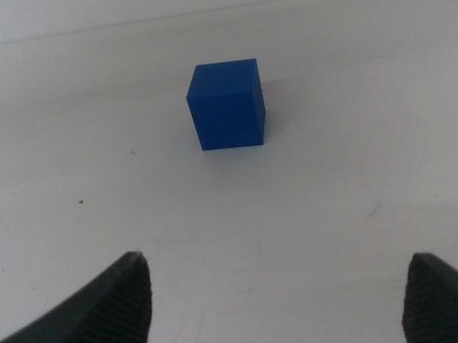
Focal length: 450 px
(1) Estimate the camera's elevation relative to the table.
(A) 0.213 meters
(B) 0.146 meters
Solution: A
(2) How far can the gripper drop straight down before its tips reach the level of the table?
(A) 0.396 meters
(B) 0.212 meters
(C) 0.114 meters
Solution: C
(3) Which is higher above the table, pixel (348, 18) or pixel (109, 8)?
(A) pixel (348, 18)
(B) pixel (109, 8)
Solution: B
